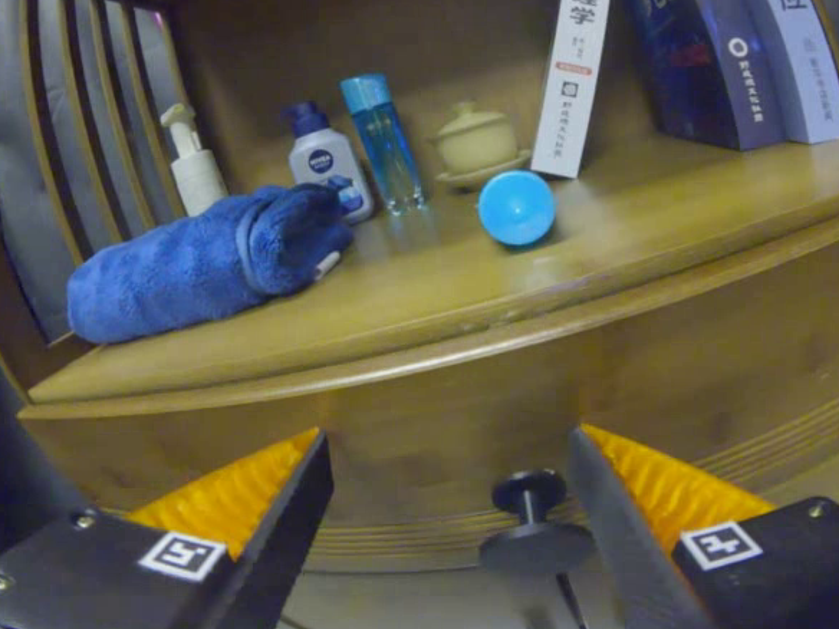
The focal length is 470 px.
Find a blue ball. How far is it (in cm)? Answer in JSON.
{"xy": [517, 207], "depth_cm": 18.8}
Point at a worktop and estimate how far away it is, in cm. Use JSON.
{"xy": [671, 204], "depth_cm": 18.4}
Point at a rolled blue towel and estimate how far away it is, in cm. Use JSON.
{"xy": [197, 262], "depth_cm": 20.7}
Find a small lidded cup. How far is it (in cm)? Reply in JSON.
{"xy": [476, 142], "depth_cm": 36.1}
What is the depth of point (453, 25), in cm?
42.9
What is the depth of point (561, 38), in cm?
27.6
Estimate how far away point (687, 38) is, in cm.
25.1
